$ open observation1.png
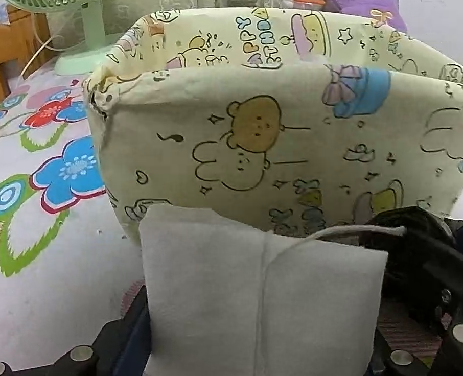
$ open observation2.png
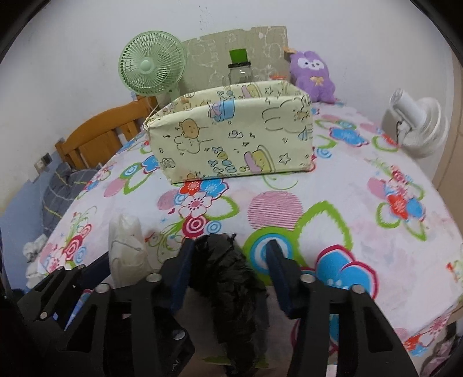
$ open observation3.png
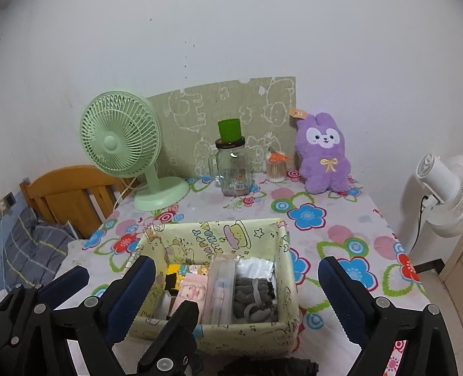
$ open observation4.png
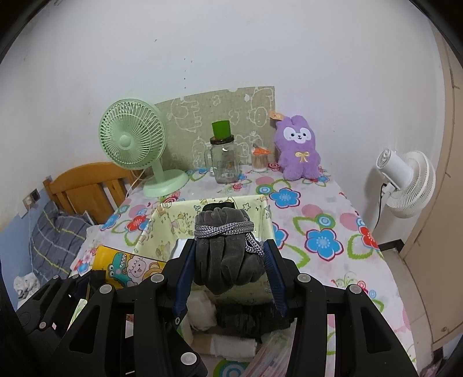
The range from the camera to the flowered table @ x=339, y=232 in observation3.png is 35.0 centimeters.
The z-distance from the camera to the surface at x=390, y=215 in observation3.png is 64.3 centimeters.
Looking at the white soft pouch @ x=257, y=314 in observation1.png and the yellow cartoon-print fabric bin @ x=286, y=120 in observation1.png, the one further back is the yellow cartoon-print fabric bin.
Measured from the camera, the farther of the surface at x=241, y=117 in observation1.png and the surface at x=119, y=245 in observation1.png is the surface at x=119, y=245 in observation1.png.
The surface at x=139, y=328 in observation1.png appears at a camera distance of 8.5 centimeters.
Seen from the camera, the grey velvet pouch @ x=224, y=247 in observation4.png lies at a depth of 10.7 centimeters.
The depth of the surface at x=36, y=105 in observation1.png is 33.7 centimeters.
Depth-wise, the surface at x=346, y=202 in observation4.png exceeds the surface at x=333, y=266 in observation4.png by 13.4 centimeters.
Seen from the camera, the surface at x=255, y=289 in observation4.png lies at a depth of 19.4 centimeters.
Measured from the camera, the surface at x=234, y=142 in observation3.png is 46.3 centimeters away.
